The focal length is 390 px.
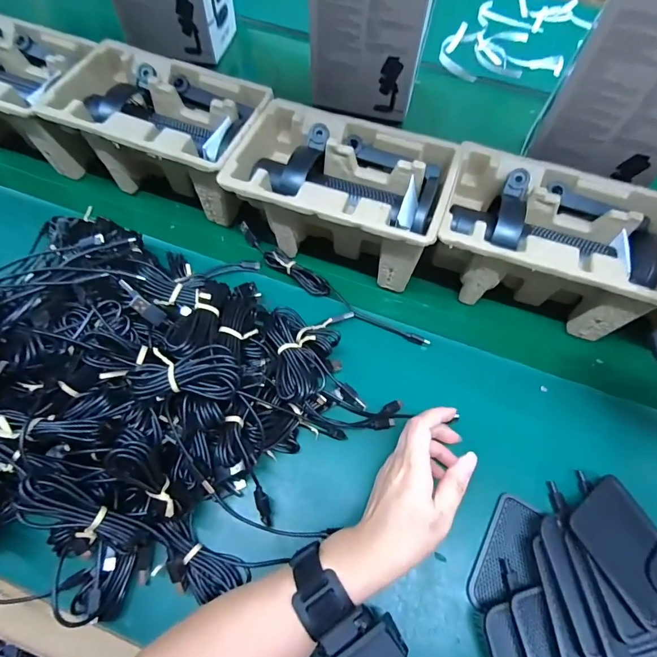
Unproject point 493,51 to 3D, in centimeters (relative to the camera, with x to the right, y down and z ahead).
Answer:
(29.3, -49.0, 69.4)

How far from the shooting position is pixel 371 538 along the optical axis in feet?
0.945

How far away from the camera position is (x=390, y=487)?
305 mm

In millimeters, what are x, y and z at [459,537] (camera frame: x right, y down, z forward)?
(116, 185, 347)

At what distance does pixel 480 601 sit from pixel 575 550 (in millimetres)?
89

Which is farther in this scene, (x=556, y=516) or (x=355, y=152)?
(x=355, y=152)

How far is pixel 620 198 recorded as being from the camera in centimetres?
41.7

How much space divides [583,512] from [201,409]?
13.35 inches

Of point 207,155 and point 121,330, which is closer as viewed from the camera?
point 121,330

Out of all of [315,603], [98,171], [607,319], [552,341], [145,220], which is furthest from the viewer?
[145,220]

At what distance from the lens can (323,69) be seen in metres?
0.553

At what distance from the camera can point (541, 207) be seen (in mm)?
413

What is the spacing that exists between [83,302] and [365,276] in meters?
0.292

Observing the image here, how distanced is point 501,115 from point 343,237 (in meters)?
0.428

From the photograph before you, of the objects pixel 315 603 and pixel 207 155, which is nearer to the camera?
pixel 315 603

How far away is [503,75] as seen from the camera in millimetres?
666

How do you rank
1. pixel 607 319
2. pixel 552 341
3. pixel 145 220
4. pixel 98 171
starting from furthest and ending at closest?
pixel 145 220 → pixel 98 171 → pixel 552 341 → pixel 607 319

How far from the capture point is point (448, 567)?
33.6cm

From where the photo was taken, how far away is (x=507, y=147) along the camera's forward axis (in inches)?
25.91

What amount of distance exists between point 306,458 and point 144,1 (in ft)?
2.278

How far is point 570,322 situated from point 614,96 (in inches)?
9.66

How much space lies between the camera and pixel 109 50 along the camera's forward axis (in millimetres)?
486

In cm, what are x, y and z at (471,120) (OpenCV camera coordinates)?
(24.4, -35.3, 66.6)
